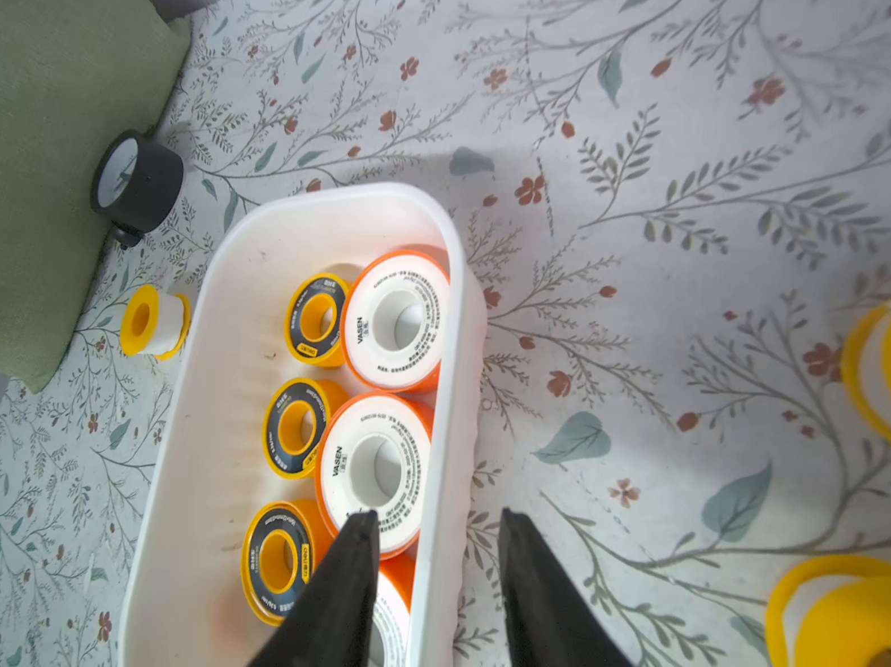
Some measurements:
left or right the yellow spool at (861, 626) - Right
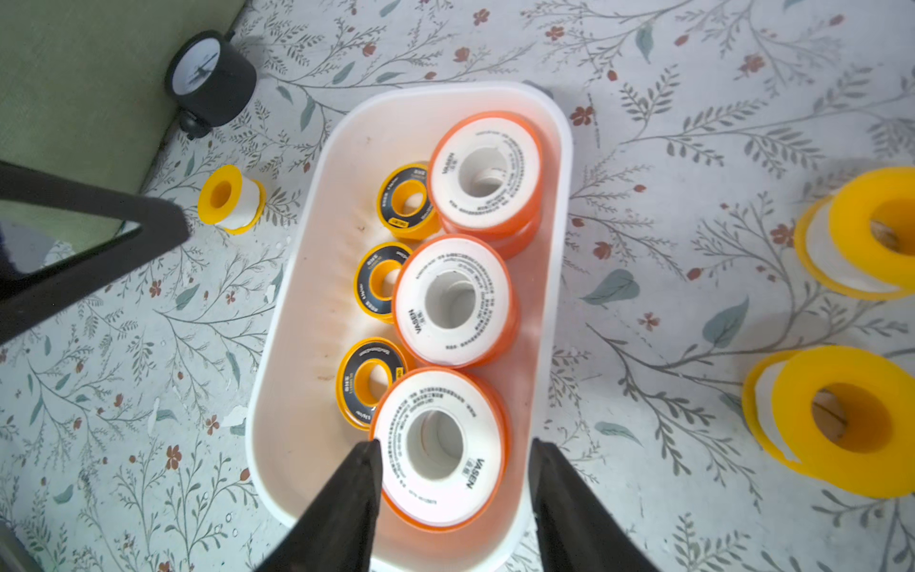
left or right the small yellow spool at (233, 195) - Left
